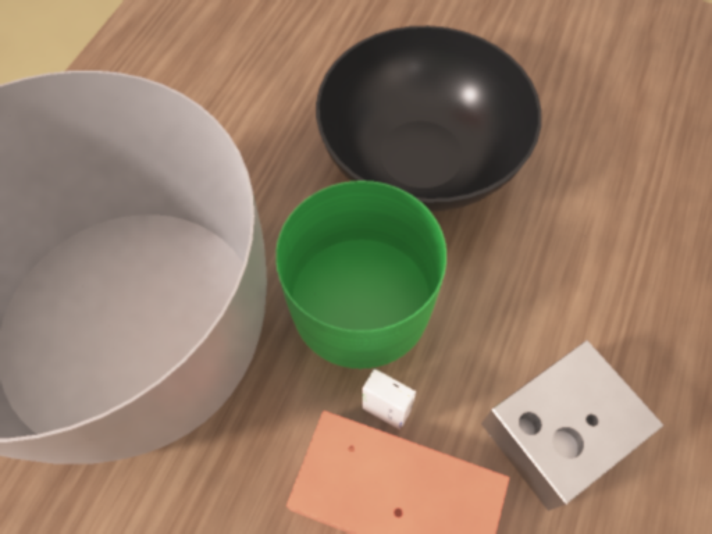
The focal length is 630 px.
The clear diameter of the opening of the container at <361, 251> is 11.3 cm.
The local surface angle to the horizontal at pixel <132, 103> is 89 degrees.
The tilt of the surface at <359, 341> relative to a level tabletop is 89 degrees.
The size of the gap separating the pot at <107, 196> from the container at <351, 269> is 0.7 cm.
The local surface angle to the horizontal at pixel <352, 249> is 0 degrees.
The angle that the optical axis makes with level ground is 63 degrees.
